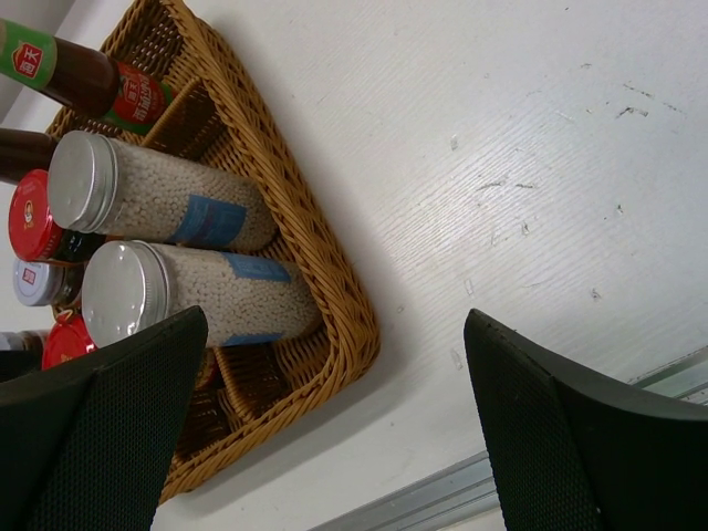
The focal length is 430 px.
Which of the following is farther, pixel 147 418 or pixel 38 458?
pixel 147 418

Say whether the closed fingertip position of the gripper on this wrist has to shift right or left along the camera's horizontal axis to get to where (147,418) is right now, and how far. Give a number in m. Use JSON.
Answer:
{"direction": "left", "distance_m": 0.045}

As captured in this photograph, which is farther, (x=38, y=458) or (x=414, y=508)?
(x=414, y=508)

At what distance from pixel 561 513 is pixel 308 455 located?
285 mm

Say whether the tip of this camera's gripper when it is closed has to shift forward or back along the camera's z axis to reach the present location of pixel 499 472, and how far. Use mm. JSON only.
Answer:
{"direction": "back", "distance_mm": 33}

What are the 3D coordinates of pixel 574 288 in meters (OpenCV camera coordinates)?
(0.129, 0.009, 0.253)

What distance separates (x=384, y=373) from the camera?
312 mm

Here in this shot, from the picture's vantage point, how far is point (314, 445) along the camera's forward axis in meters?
0.339

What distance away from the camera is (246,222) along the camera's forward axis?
0.325m

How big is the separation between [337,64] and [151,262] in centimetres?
23.1

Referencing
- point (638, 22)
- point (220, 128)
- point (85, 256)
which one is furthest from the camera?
point (220, 128)

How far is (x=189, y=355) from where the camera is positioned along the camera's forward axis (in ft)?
0.437

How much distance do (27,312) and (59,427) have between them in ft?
2.133

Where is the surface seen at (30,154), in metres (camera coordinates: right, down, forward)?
(-0.281, -0.102, 0.371)

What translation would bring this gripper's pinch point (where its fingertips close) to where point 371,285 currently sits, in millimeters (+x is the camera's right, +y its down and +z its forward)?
(19, -6, 172)

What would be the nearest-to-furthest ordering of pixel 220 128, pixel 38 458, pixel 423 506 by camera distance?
pixel 38 458
pixel 423 506
pixel 220 128

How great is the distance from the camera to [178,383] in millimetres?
124

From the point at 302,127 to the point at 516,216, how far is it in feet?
0.628

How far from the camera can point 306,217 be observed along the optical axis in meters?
0.320

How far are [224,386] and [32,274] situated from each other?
197 millimetres

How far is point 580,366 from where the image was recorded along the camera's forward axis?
0.097m

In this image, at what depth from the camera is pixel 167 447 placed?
4.63 inches

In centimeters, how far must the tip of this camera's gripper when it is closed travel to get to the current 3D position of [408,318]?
16.3

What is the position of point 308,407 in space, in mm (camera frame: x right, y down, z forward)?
(-29, 84, 269)

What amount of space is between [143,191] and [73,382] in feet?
0.650

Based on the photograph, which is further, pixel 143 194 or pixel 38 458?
pixel 143 194

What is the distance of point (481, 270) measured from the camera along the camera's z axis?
281mm
